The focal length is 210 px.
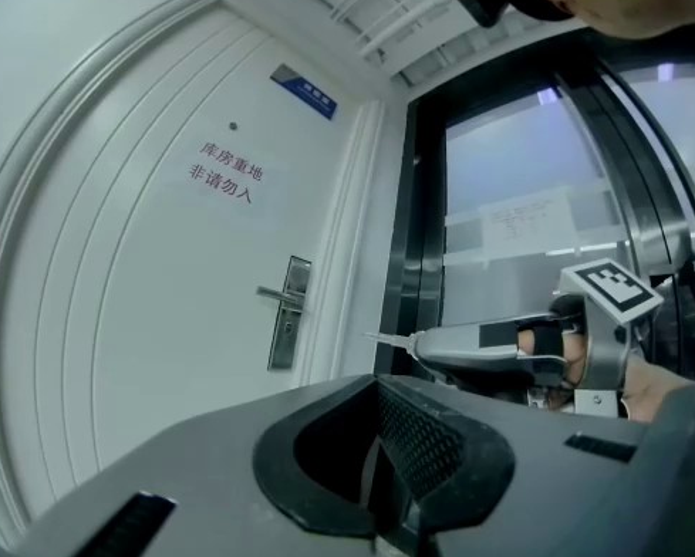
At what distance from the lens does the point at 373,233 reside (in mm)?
816

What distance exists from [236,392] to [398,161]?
3.896ft

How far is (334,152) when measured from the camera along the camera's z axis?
0.772 m

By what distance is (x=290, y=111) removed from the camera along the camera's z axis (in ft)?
2.119

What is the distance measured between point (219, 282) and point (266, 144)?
43.9 cm

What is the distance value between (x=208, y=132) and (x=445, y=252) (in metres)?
0.914

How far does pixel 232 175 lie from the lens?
1.710 ft

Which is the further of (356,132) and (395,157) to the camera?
(395,157)

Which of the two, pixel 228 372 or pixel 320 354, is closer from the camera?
pixel 228 372

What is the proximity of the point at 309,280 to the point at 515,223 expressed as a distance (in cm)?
75.6

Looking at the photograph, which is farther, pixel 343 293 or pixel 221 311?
pixel 343 293

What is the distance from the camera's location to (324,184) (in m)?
0.726

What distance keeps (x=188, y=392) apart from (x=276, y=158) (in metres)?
0.681

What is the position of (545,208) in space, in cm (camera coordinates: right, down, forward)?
(70.2, -25.4, 56.1)

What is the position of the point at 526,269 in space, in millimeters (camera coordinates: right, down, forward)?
(594, -29, 573)

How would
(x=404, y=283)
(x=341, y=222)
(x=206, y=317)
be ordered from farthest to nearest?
(x=404, y=283)
(x=341, y=222)
(x=206, y=317)

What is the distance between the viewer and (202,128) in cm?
46.0

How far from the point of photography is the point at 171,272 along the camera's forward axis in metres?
0.417

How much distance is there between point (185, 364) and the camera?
413mm

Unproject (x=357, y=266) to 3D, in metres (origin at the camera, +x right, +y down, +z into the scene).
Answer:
(0.034, -0.042, 0.744)

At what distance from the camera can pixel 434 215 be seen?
0.916m

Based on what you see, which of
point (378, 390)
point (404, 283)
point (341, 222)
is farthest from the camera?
point (404, 283)

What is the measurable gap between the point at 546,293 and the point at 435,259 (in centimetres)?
44.0
